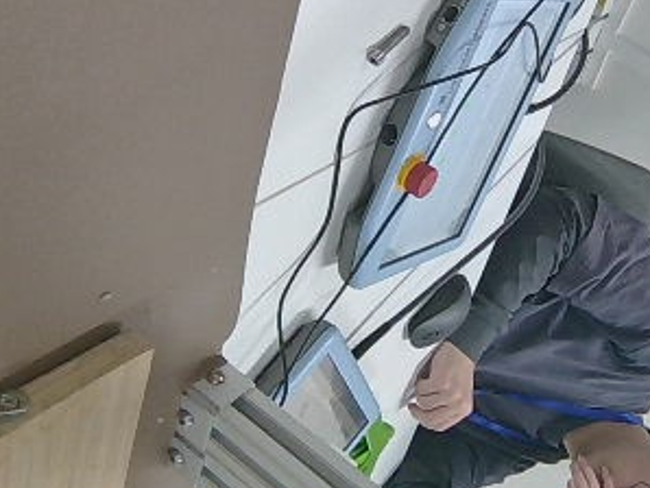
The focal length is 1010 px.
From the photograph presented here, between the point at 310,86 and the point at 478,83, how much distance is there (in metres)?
0.204

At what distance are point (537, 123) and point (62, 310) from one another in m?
0.787

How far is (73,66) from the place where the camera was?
0.341m

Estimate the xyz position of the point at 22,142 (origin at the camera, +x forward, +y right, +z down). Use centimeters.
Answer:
(34.4, -9.7, -3.3)

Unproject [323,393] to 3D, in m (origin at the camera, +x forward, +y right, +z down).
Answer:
(0.984, 0.000, 0.143)

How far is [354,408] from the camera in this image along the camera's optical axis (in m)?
1.077

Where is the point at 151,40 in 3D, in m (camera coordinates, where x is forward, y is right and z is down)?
(0.363, -0.060, -0.071)

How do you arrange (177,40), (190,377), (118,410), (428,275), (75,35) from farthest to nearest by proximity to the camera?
(428,275)
(190,377)
(118,410)
(177,40)
(75,35)

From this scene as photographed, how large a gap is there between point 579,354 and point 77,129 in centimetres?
120.5

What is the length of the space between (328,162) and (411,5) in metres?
0.133

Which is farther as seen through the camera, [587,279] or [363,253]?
[587,279]

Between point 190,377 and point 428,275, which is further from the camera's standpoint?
point 428,275

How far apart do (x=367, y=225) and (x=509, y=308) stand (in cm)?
58.1

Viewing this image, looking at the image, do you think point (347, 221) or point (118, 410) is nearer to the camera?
point (118, 410)

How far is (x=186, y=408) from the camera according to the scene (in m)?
0.536

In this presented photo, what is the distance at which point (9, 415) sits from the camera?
0.407 meters

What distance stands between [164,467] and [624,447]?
1.118 metres

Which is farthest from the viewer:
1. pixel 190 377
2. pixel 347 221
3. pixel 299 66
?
pixel 347 221

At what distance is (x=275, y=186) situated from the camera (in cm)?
73.2

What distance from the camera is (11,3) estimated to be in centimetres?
30.5

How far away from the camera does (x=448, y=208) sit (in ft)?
3.115

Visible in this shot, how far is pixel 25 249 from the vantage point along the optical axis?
37.8 cm

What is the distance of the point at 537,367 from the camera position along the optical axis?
4.881 feet
